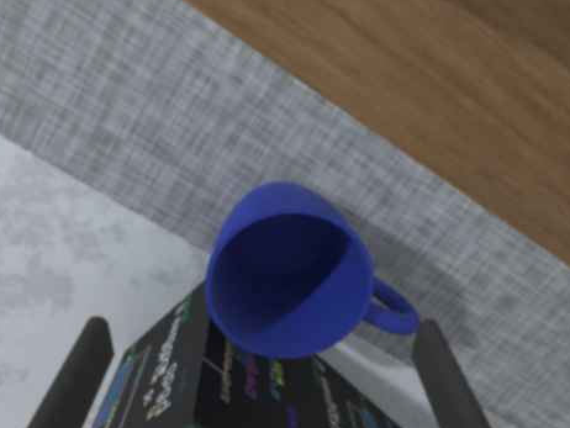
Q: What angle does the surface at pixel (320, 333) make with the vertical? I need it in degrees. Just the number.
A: 2
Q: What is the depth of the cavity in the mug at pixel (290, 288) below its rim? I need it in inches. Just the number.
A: 2.4
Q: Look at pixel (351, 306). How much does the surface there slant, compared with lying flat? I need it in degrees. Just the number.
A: 88
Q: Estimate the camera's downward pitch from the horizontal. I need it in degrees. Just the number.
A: 69
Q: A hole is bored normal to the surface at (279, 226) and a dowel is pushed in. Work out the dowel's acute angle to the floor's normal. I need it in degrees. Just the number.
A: 0
